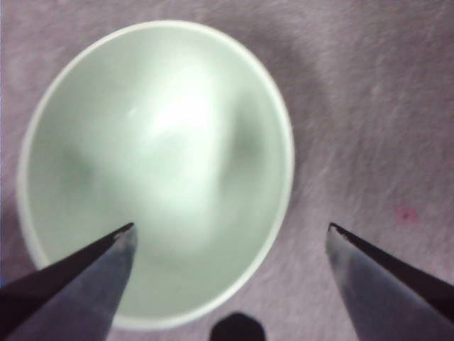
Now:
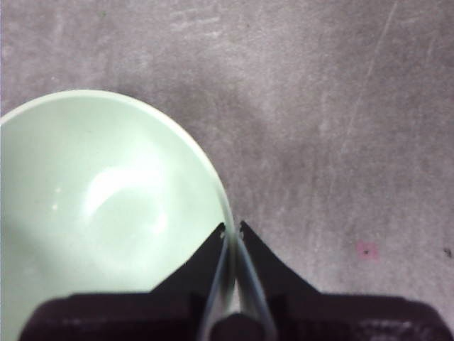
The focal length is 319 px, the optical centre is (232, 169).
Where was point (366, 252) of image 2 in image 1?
[405, 216]
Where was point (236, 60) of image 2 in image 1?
[292, 17]
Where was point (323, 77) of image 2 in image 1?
[379, 40]
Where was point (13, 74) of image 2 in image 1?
[70, 20]
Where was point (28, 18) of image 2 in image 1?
out of view
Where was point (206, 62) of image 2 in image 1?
[261, 18]
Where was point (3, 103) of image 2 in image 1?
[59, 48]
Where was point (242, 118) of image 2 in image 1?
[294, 77]
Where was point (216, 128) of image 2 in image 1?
hidden
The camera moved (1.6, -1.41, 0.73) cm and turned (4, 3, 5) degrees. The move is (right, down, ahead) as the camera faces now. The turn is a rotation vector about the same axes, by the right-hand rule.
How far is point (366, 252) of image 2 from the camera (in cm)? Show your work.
In image 1: (405, 216)
Lens distortion: small
Corrected for the turn = (405, 216) rotated by (-4, -3, -5) degrees = (390, 223)
Parallax in y = 223 - 252 = -29 px
Pixels from centre = 223 - 169 = 54 px
Depth = (focal length · move down - pixels from centre · move ahead) / parallax = (319 · (-1.41) - 54 · 0.73) / (-29) = (-449.79 - 39.42) / (-29) = -489.21 / (-29) = 16.9 cm
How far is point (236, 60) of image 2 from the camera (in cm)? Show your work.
In image 1: (292, 17)
Lens distortion: small
Corrected for the turn = (292, 17) rotated by (-4, -3, -5) degrees = (261, 41)
Parallax in x = 261 - 236 = 25 px
Pixels from centre = 261 - 232 = 29 px
Depth = (focal length · move right - pixels from centre · move ahead) / parallax = (319 · 1.6 - 29 · 0.73) / 25 = (510.4 - 21.17) / 25 = 489.23 / 25 = 19.6 cm
